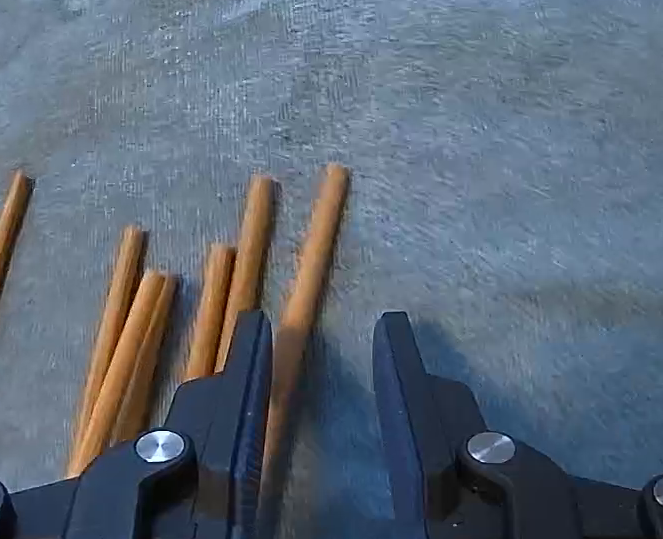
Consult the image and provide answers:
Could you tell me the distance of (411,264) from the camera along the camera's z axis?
5.43 inches

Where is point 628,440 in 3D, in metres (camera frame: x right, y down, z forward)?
(0.063, 0.039, 0.118)

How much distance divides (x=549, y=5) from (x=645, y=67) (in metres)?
0.029

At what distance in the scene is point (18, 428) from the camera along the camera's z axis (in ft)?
0.538

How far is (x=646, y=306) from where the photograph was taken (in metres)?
0.121

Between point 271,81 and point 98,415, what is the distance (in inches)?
3.86

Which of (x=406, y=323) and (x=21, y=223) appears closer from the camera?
(x=406, y=323)

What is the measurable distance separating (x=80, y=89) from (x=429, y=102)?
0.110 metres

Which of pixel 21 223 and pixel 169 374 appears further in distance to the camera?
pixel 21 223

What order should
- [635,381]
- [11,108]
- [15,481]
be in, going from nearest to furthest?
[635,381]
[15,481]
[11,108]

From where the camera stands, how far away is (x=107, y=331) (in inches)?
6.08

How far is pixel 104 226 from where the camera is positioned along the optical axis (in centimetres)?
16.5

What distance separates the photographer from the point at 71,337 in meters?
0.163

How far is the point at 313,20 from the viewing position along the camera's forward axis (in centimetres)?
15.5

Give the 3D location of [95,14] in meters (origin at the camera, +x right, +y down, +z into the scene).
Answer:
(-0.079, -0.083, 0.181)

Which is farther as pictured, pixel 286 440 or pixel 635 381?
pixel 286 440

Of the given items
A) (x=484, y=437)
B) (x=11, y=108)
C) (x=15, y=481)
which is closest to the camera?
(x=484, y=437)

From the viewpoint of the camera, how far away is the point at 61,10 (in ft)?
0.614

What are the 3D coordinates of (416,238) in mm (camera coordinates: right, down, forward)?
(19, -7, 138)

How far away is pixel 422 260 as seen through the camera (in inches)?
5.41

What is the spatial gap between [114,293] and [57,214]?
37mm

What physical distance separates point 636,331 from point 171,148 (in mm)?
127

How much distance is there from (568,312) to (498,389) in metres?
0.022
